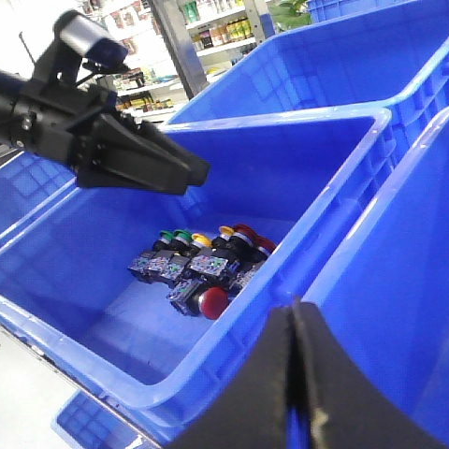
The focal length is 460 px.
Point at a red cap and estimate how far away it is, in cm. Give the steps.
Location: (214, 301)
Edges: (202, 313), (225, 291)
Size in the image = √((225 - 202)² + (313 - 291)²) = 32 px
True size ≈ 3.7 cm
Depth = focal length × true size / size in the image = 460 × 3.7 / 32 = 53.2 cm
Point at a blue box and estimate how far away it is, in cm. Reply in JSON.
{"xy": [413, 58], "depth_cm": 72.8}
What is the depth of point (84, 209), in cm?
63.4
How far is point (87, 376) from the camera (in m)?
0.308
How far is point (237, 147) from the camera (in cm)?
59.2
